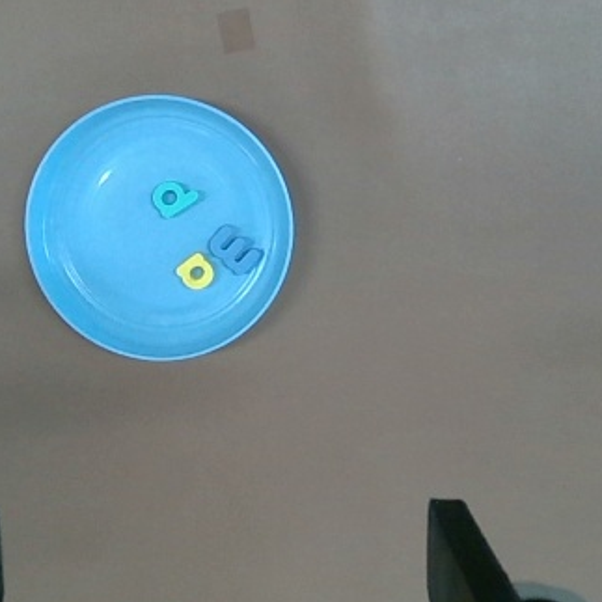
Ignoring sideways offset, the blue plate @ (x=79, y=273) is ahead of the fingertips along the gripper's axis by 0.39 m.
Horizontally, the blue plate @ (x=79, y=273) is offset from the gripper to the left.
